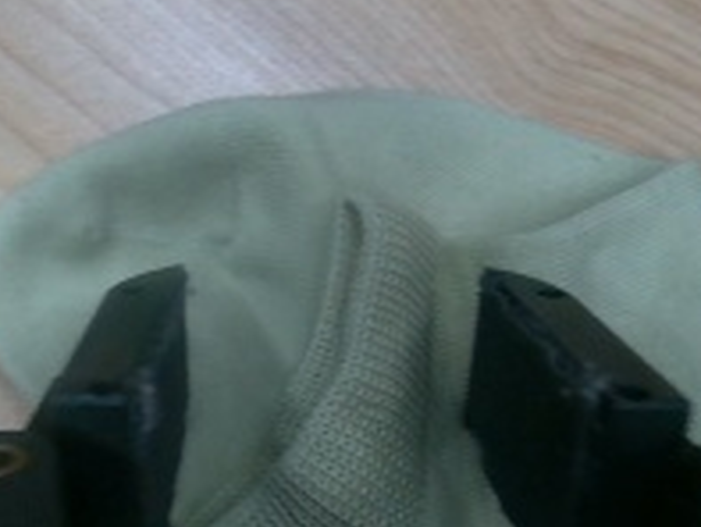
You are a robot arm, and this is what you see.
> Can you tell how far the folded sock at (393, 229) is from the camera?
98 mm
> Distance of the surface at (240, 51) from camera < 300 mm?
yes
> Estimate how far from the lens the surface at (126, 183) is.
94 mm
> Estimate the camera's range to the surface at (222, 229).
97 mm
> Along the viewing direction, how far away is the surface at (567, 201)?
105 mm
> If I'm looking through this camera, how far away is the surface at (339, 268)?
96 mm
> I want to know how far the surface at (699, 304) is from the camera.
105 mm
